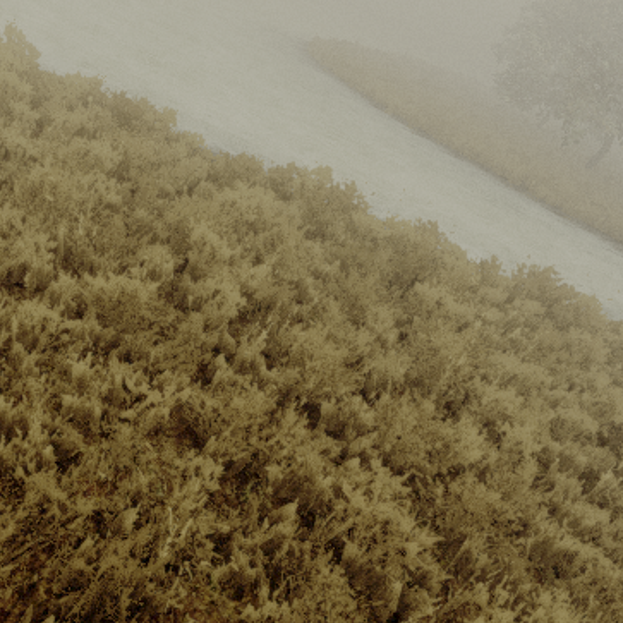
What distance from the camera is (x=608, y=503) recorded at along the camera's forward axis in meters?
6.60

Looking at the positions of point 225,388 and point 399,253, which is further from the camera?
point 399,253

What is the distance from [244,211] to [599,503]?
497cm

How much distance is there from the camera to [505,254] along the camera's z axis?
1294 centimetres

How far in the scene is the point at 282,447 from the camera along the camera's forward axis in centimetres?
420

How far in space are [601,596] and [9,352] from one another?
489 cm

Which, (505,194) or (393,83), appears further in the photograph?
(393,83)

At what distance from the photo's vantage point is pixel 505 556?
478cm

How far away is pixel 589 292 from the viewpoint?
1347cm

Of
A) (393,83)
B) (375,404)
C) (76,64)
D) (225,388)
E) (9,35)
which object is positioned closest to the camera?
(225,388)

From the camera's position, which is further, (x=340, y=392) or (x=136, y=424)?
(x=340, y=392)

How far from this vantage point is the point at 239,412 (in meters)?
4.29

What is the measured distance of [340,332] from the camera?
5.92 m

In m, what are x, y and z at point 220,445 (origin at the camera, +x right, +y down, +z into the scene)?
(-0.69, 0.96, 4.17)

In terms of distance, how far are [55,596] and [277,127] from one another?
1196 cm

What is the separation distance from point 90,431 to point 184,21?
764 inches

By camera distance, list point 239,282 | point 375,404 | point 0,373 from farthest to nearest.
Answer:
point 239,282 > point 375,404 > point 0,373

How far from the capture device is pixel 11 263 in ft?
14.2

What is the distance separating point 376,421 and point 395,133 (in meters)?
15.0

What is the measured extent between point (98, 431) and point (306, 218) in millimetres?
5158

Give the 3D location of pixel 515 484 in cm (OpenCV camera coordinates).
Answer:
(174, 147, 549)
